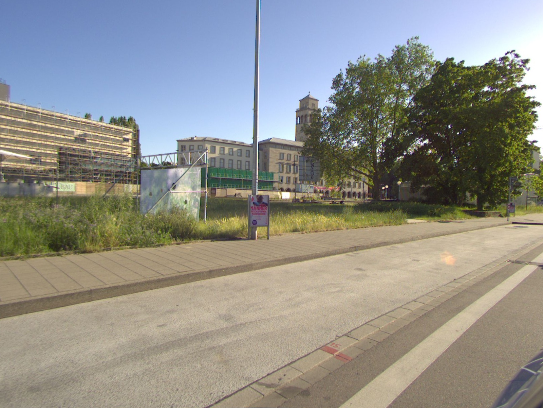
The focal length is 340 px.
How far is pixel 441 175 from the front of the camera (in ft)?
125

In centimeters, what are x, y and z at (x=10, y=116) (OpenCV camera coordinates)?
(-5639, -1813, 7067)

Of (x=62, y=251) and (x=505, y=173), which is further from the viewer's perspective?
(x=505, y=173)

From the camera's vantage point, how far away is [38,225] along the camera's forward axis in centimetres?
696

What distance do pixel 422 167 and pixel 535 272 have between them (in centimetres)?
3383

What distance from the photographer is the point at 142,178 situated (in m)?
15.2

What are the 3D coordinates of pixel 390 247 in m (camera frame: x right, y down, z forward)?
(3.58, 1.25, 10.30)

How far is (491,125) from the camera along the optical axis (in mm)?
26604

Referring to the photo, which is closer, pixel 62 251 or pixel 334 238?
pixel 62 251

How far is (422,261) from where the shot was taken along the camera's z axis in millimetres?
8436

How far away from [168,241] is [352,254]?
15.2 feet

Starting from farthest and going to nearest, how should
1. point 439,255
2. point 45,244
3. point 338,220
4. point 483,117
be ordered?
1. point 483,117
2. point 338,220
3. point 439,255
4. point 45,244

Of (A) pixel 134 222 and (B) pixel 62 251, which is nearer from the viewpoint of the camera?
(B) pixel 62 251

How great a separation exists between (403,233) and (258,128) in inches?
277

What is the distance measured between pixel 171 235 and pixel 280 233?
3.63m

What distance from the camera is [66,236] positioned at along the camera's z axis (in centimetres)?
690

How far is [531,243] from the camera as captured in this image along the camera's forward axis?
1302cm

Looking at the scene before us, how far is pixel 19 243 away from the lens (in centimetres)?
615

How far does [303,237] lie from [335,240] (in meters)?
0.95

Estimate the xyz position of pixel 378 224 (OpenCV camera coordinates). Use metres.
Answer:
(4.93, 0.91, 15.72)

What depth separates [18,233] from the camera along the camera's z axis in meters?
6.27

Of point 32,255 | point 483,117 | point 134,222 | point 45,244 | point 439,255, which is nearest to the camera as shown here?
point 32,255

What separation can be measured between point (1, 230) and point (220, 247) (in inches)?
167
